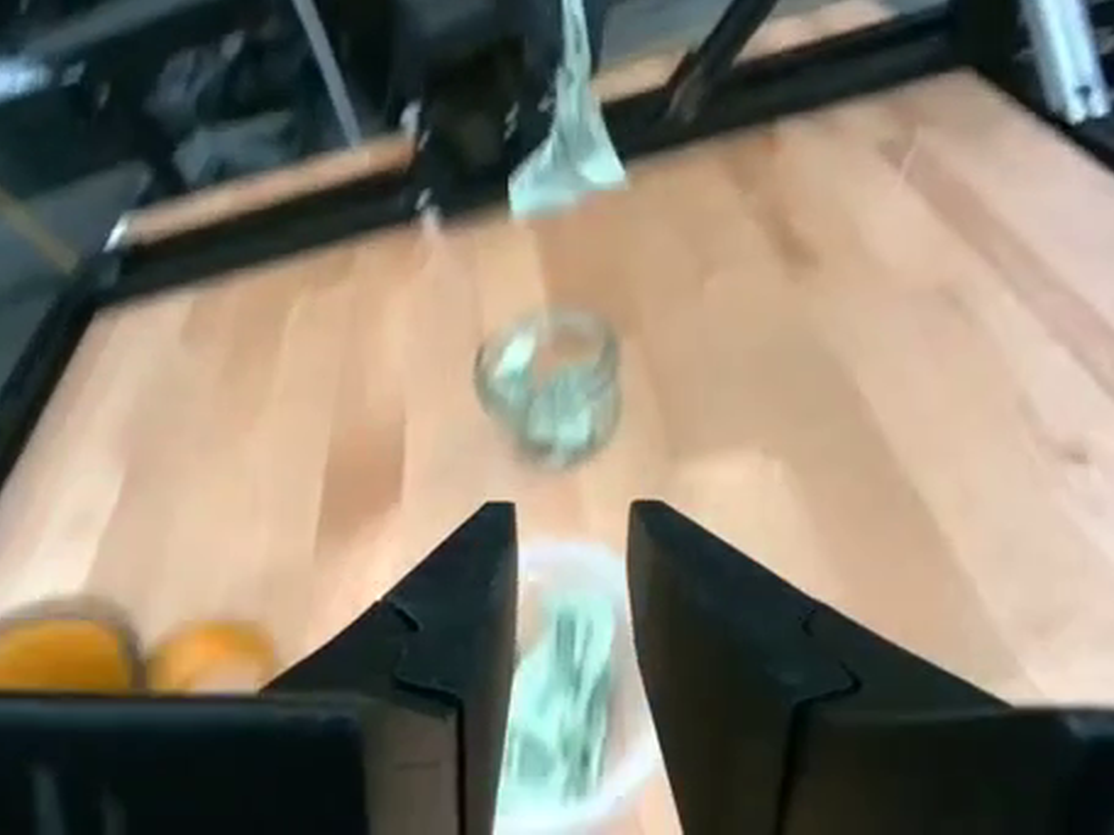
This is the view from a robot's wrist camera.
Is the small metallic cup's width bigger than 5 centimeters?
yep
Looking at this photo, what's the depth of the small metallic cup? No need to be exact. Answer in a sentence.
From the viewpoint of this photo, the small metallic cup is 39 centimeters away.
